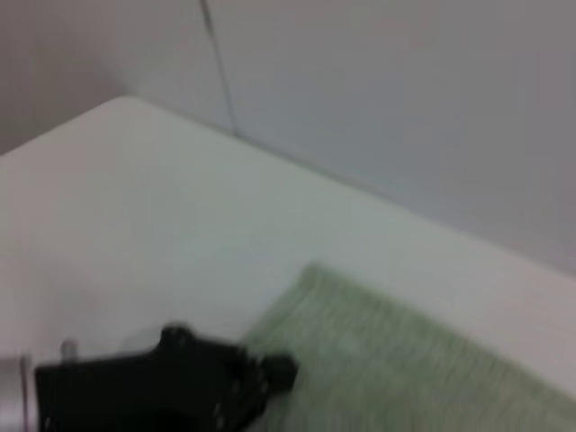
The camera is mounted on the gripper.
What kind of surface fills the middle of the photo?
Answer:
a plain white flat surface
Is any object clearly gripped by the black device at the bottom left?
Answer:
no, nothing clearly gripped
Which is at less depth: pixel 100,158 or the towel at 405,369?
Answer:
the towel at 405,369
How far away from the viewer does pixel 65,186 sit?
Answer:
21.8 inches
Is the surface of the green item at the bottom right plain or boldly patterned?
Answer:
plain, with no bold pattern
